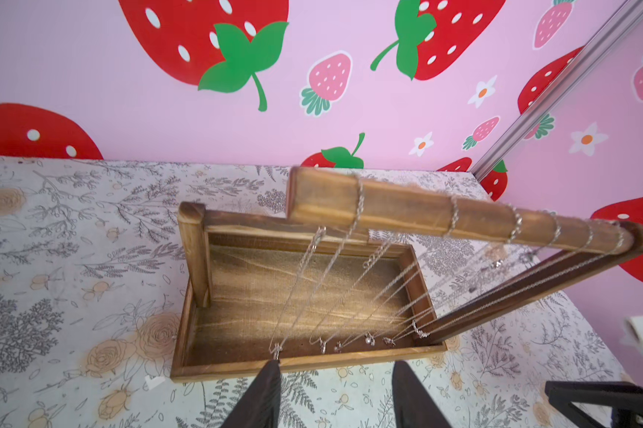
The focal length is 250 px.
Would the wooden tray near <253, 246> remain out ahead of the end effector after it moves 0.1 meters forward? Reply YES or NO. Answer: YES
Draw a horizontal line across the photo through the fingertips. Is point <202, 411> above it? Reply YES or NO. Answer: NO
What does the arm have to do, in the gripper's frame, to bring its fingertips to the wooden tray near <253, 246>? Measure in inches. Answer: left by 4.5 / down by 3.0 / forward by 8.4
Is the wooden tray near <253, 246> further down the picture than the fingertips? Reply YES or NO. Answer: NO
